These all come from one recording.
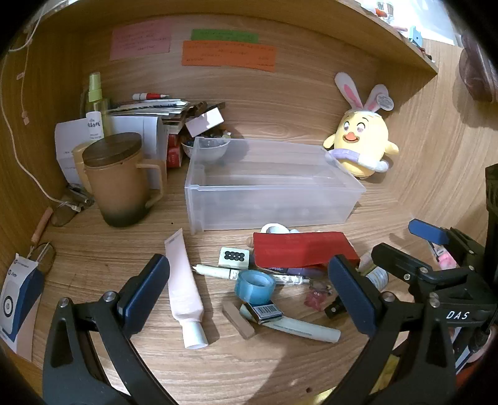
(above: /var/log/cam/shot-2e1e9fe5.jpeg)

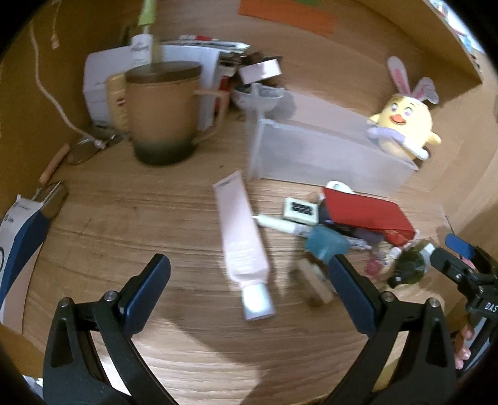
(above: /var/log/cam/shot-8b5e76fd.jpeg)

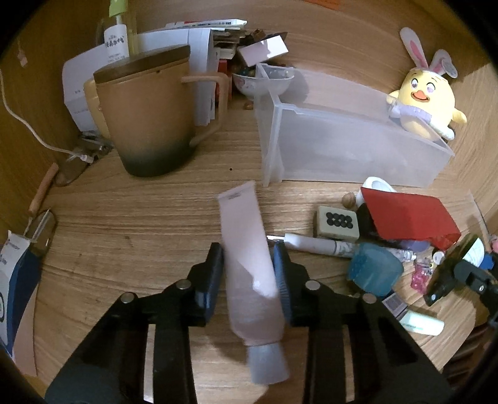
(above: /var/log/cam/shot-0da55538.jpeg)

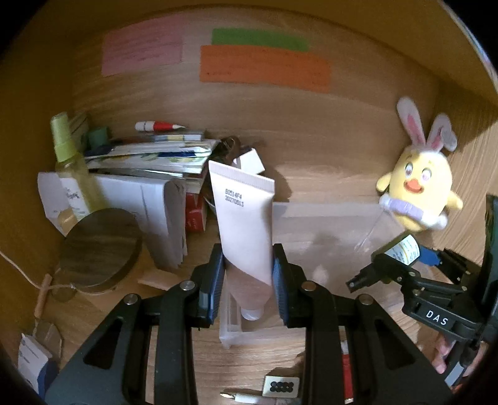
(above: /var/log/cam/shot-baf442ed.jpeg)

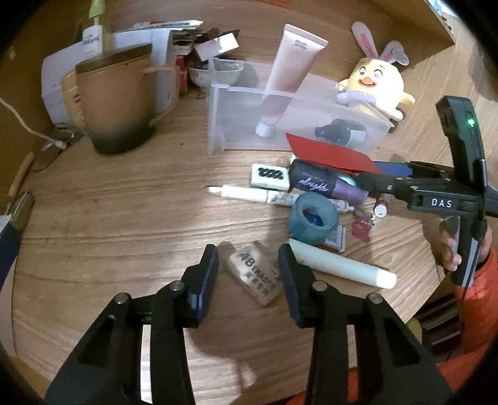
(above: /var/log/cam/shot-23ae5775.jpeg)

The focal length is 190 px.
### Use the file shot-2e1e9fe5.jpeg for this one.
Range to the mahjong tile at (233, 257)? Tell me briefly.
Looks like 20.9 centimetres.

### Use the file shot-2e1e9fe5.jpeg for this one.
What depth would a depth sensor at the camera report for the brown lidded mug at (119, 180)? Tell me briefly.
Depth: 19.4 centimetres.

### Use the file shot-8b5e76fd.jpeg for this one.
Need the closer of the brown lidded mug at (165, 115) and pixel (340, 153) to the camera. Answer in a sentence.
The brown lidded mug at (165, 115) is closer.

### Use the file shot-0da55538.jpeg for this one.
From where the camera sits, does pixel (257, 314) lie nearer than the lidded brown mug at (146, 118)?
yep

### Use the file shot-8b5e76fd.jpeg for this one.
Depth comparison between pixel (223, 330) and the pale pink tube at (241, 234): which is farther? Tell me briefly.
The pale pink tube at (241, 234), I'd say.

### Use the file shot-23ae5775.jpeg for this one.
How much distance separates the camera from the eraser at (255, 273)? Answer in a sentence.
The camera is 11.8 centimetres from the eraser at (255, 273).

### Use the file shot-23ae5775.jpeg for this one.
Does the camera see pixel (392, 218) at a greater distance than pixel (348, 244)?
yep

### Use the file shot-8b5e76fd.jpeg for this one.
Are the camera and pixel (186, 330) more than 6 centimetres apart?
yep

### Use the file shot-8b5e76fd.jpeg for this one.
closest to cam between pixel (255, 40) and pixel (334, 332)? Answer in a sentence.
Pretty sure it's pixel (334, 332).

